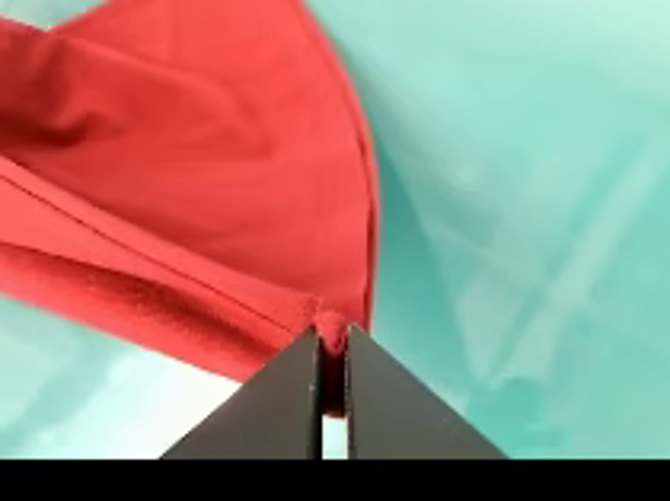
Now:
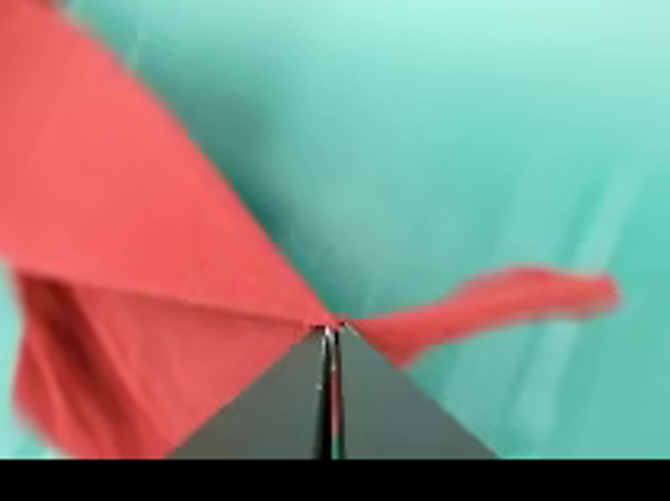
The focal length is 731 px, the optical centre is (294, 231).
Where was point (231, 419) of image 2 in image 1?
on the gripper
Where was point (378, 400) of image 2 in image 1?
on the gripper
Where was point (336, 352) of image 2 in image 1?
on the gripper
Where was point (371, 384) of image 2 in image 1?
on the gripper
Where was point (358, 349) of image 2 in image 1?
on the gripper
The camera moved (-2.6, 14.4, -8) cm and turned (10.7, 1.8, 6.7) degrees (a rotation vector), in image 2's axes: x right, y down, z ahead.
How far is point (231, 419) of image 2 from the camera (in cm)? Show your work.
Same point in image 1: it moves with the camera, so can't triangulate
Depth by eye ≈ 11.6 cm
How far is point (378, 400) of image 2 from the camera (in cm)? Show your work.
Same point in image 1: it moves with the camera, so can't triangulate
Depth by eye ≈ 12.3 cm
